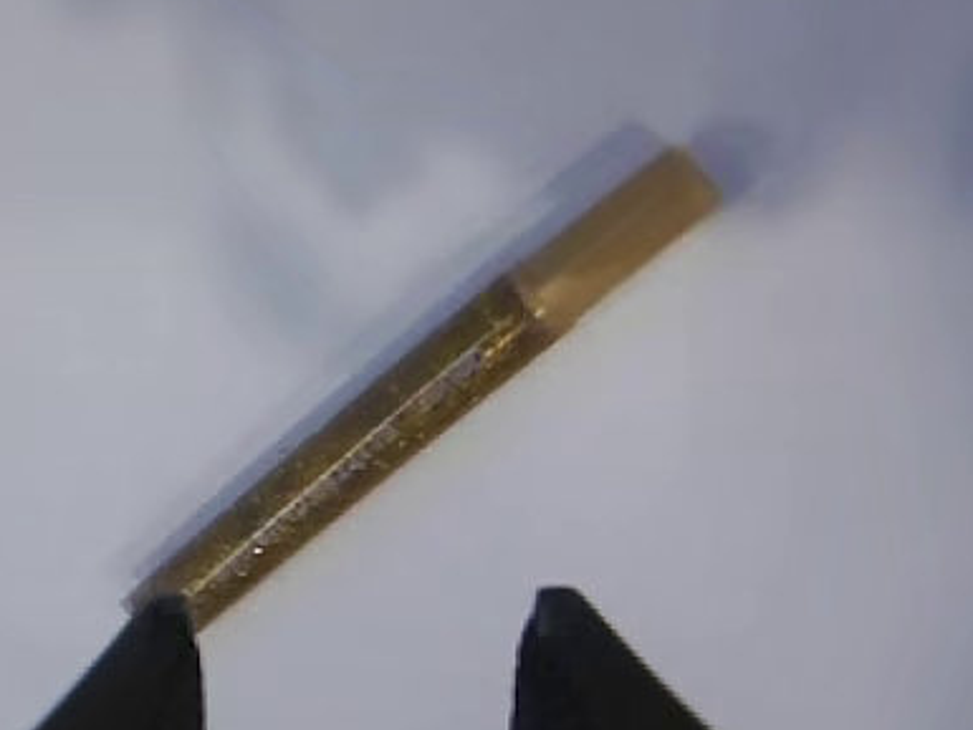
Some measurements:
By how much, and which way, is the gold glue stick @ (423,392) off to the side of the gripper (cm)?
1.4 cm to the right
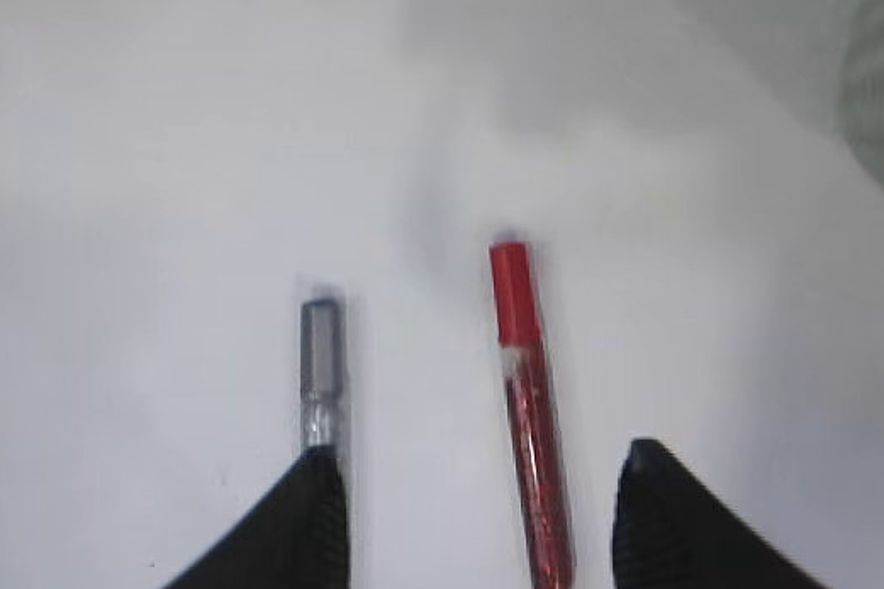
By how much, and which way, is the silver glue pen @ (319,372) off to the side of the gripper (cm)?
4.8 cm to the left
